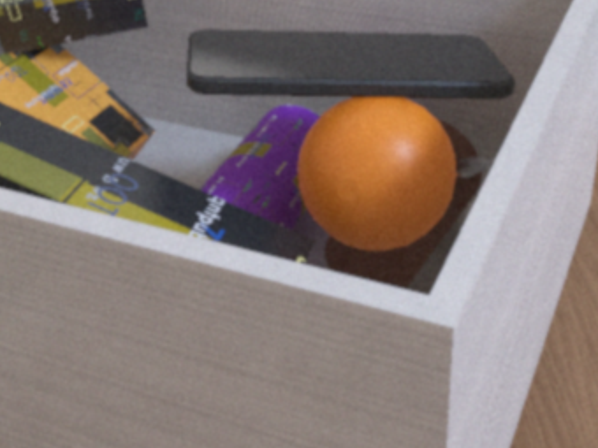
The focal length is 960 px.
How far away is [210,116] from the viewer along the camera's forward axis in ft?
2.067

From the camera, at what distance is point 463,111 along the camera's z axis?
0.547 meters

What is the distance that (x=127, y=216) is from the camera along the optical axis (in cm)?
39.3

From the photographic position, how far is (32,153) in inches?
15.94

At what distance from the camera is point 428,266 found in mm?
517

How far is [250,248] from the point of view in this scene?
40.1 cm
